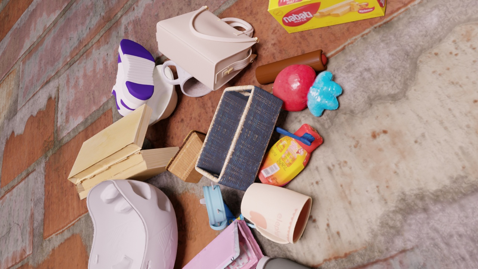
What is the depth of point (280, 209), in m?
0.555
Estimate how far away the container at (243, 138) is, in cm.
67.2
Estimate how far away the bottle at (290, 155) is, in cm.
63.3
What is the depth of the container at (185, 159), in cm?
76.9
